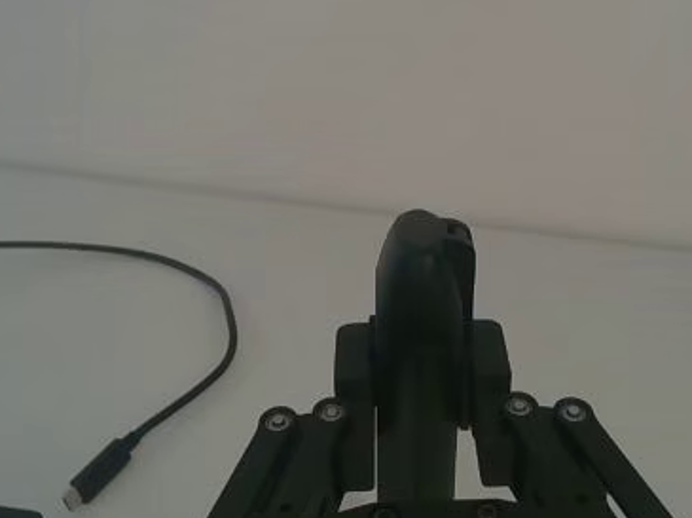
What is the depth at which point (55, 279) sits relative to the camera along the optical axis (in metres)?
0.47

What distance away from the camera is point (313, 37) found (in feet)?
1.77

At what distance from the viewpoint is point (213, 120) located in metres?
0.60

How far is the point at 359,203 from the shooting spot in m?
0.59

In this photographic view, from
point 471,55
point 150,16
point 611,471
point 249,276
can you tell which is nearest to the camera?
point 611,471

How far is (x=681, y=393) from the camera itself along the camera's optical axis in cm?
35.9

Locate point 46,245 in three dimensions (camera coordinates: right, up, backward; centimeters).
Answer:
(-20.2, 1.0, -51.6)

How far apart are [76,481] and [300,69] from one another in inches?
13.69

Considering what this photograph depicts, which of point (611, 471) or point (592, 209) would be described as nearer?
point (611, 471)

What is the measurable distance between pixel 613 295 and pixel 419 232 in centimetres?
32.7

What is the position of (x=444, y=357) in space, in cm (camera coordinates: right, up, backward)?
(2.1, -2.0, -15.6)

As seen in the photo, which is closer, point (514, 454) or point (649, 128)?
point (514, 454)

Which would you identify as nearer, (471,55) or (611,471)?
(611,471)

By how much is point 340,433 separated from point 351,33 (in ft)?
1.41

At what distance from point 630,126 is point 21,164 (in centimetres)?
50.9

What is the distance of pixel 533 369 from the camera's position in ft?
1.24

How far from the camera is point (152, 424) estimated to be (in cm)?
34.3

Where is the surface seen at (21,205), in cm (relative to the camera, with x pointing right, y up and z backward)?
(-24.5, 4.1, -57.5)

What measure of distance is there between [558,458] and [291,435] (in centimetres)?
5.0

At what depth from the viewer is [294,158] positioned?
0.60m

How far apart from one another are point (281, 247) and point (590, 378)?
0.731 ft

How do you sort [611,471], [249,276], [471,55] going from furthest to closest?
[471,55], [249,276], [611,471]

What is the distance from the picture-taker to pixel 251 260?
1.592ft
